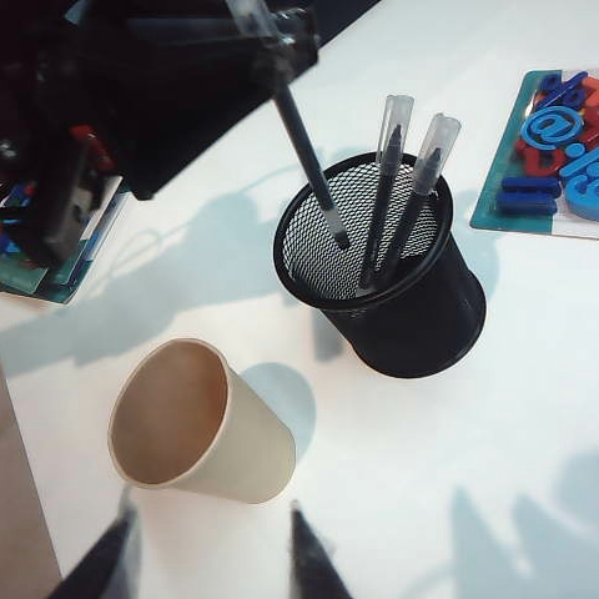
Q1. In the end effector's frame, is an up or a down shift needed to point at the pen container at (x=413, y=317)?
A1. down

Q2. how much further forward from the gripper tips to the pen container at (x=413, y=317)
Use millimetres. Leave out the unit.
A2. 169

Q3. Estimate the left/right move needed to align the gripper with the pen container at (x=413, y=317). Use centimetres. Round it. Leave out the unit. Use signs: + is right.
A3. 8

